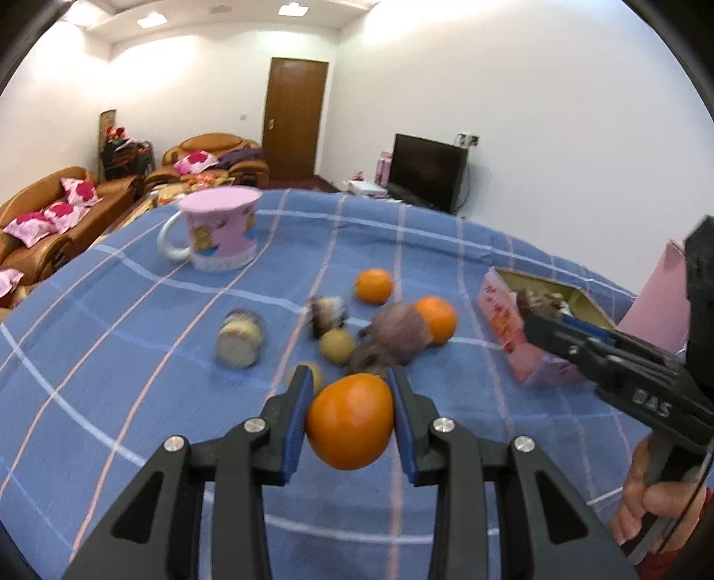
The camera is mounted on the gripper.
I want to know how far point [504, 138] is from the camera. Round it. It's roughly 1.2 metres from the lens.
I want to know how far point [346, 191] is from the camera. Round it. It's roughly 2.3 metres from the lens.
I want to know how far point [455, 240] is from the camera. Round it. It's roughly 0.4 metres from the lens.
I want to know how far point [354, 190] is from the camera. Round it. It's roughly 2.1 metres from the lens.
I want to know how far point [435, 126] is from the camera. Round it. It's roughly 1.7 metres from the lens.
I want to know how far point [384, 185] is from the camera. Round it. It's roughly 2.2 metres from the lens.
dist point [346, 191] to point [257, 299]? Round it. Best guess: 2.2 metres.
